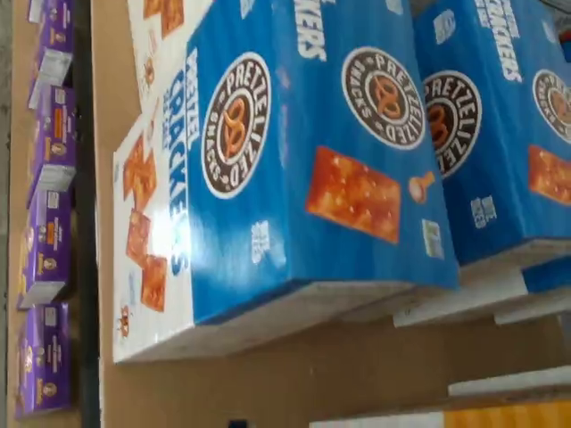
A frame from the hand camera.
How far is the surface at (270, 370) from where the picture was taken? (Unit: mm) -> 375 millimeters
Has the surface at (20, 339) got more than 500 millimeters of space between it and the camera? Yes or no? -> yes
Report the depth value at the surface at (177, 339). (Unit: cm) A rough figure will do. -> 25 centimeters
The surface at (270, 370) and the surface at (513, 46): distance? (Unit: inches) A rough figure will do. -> 10 inches
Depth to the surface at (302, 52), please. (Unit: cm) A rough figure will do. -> 19 centimeters
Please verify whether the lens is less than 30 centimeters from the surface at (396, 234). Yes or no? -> yes
